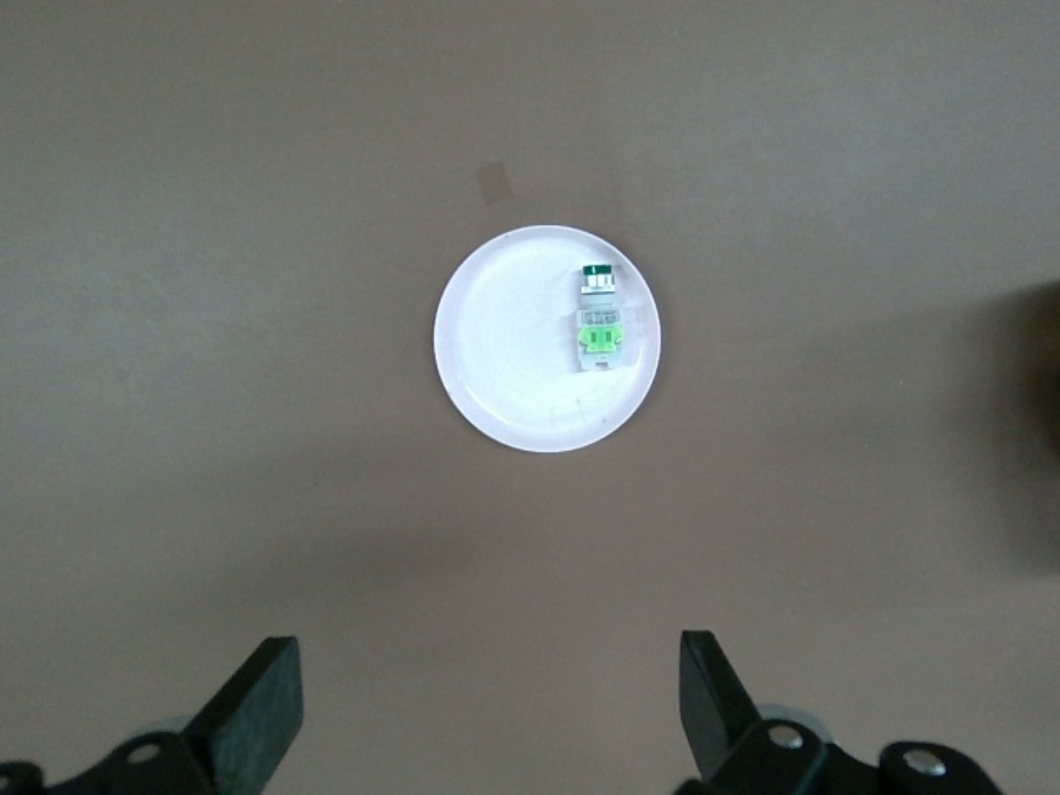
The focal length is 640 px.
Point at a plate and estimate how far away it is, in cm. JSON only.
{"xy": [505, 322], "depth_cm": 53.8}
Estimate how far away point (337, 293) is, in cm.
54.0
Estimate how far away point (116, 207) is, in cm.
53.4
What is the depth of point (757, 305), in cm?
53.3
